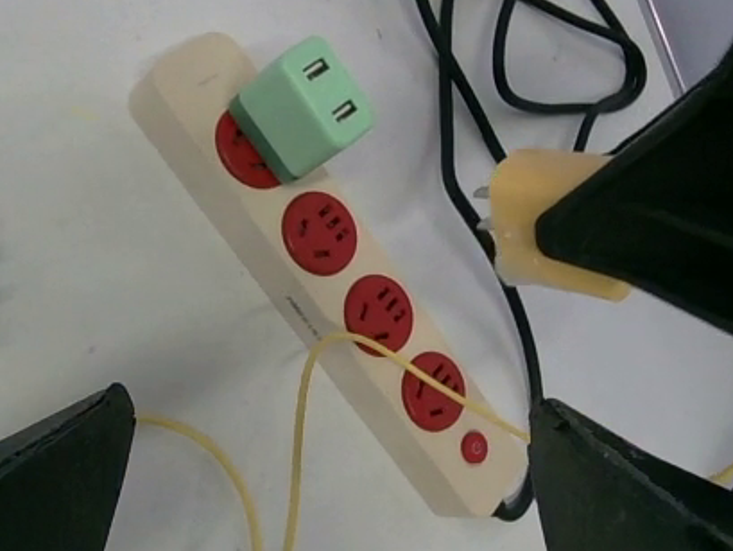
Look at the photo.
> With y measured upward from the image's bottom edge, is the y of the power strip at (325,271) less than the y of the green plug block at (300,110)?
Yes.
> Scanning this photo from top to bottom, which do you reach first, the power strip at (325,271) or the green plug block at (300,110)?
The green plug block.
